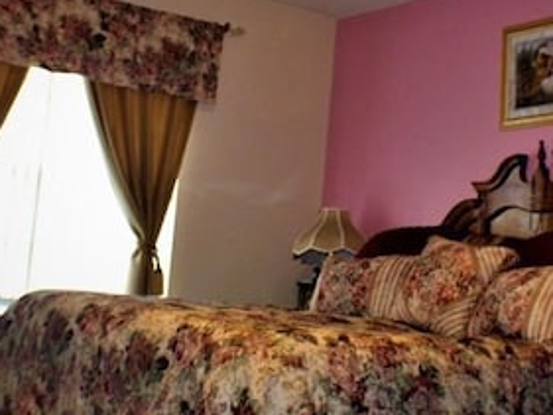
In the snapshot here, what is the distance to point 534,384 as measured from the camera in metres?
2.66

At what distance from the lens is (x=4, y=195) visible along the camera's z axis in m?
4.66

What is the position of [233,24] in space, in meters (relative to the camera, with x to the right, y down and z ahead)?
(-0.26, -1.10, 5.30)

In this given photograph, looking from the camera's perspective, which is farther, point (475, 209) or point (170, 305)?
point (475, 209)

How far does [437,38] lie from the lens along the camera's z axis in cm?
497

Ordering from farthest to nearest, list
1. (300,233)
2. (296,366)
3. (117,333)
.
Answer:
1. (300,233)
2. (117,333)
3. (296,366)

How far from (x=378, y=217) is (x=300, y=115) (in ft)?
2.79

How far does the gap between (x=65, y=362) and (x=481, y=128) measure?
257 centimetres

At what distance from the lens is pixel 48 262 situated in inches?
188

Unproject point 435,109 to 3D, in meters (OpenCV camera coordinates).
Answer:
(0.88, -0.55, 4.92)

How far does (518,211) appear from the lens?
13.7 feet

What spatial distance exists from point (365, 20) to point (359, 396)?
11.9 feet

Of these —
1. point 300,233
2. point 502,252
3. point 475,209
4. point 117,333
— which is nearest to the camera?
point 117,333

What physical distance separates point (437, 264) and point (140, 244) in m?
1.92

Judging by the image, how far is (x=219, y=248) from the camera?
5.25m

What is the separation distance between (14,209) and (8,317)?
1.16 metres

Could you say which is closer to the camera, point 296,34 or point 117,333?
point 117,333

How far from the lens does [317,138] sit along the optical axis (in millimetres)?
5661

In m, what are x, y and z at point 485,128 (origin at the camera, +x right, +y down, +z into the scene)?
(1.08, -0.41, 4.60)

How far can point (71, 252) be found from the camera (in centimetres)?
484

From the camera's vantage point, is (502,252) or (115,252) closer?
(502,252)

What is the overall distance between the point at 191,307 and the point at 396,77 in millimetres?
2646

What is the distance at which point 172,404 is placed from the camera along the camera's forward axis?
2.36 meters
